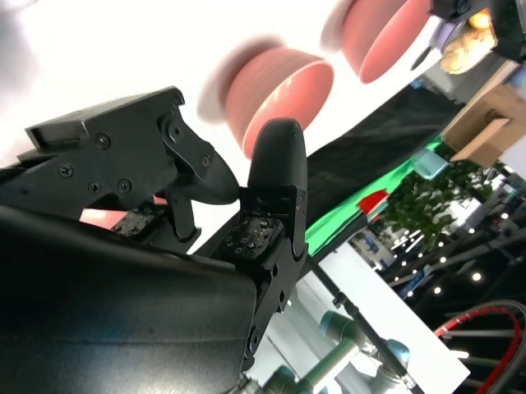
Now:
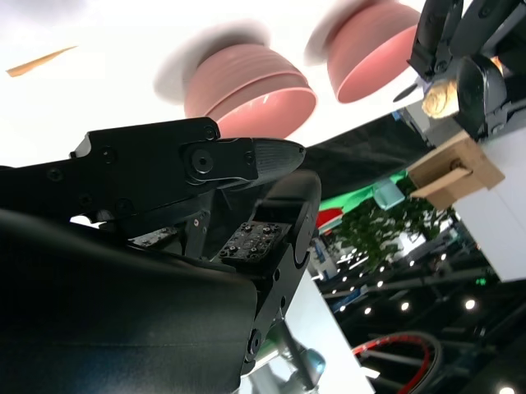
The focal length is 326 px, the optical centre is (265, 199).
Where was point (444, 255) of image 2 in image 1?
[504, 214]
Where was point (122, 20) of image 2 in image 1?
[164, 61]
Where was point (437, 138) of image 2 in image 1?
[464, 94]
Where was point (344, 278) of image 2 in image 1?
[404, 263]
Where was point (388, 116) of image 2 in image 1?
[408, 87]
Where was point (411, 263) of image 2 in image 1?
[470, 231]
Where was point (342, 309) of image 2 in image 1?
[410, 294]
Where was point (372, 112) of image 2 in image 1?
[392, 86]
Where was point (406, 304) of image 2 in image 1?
[477, 274]
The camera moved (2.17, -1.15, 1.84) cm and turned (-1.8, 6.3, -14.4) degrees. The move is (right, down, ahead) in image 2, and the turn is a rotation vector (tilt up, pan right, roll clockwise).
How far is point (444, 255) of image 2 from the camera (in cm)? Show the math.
Match in image 1: (504, 214)
Lens distortion: small
Corrected for the turn = (504, 214) rotated by (1.8, -6.3, 14.4) degrees = (444, 254)
Shift in y = 254 - 255 = -1 px, too small to triangulate
Depth ≈ 451.4 cm
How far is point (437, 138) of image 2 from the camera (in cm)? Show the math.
Match in image 1: (464, 94)
Lens distortion: small
Corrected for the turn = (464, 94) rotated by (1.8, -6.3, 14.4) degrees = (439, 135)
Shift in y = 135 - 138 = -3 px, too small to triangulate
Depth ≈ 206.5 cm
